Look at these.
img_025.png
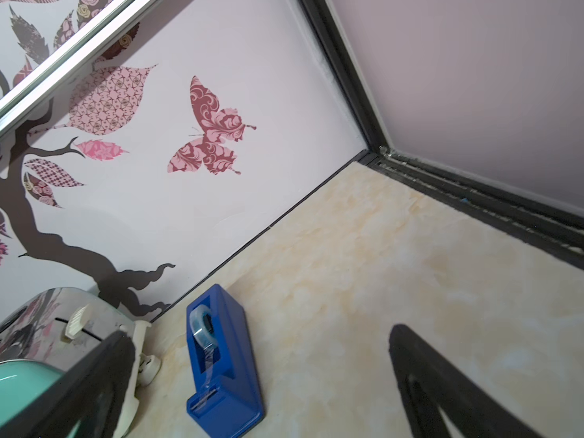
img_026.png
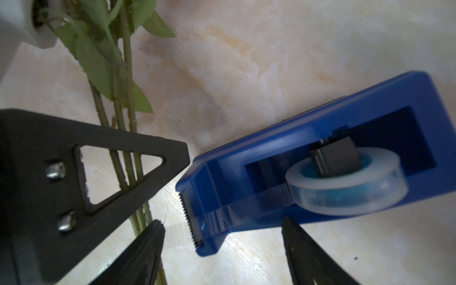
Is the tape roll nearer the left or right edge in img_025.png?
left
